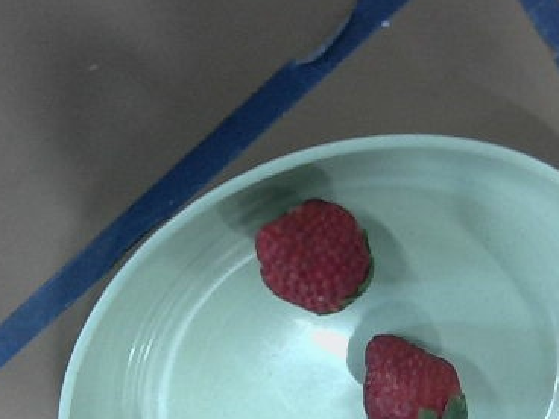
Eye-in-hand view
If this photo were rotated a quarter turn anticlockwise, which part would the plate at (508,270) end up in, bottom or top?
Answer: Top.
After setting the jaws for the strawberry at (312,249) and then reaching for the plate at (508,270), is the jaw gap too narrow or too wide?
Answer: Too narrow.
If the plate at (508,270) were knocked straight sideways toward the farther of the photo's left and right edges, which edge would it head for, right or left?
Answer: Left.
Would the claim that the plate at (508,270) is smaller than the strawberry at (312,249) be incorrect for the real objects?
Answer: Yes.
